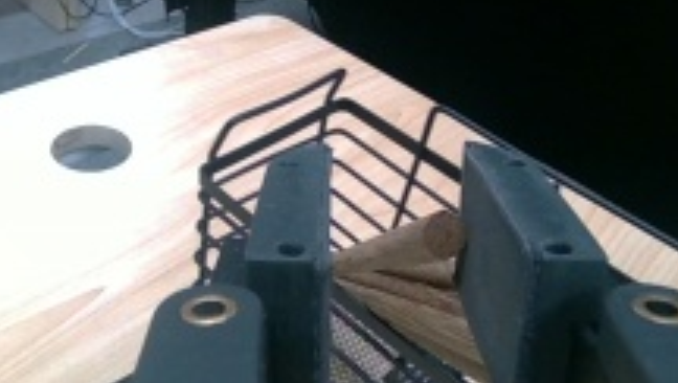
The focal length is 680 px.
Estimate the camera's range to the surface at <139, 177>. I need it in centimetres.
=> 42.2 cm.
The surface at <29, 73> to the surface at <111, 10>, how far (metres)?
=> 0.356 m.
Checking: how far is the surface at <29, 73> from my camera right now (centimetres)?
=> 151.5 cm.
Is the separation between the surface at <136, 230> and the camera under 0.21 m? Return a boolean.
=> False
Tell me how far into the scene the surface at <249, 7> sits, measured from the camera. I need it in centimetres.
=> 171.8 cm.
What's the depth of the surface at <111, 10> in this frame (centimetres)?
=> 178.3 cm.
